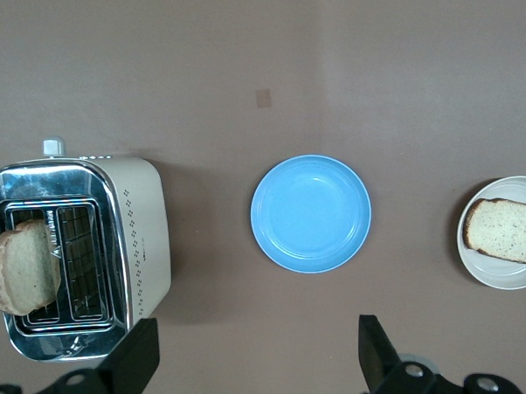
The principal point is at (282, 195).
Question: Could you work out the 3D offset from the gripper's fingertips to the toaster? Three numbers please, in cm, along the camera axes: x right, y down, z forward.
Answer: [-20.1, -5.2, 22.6]

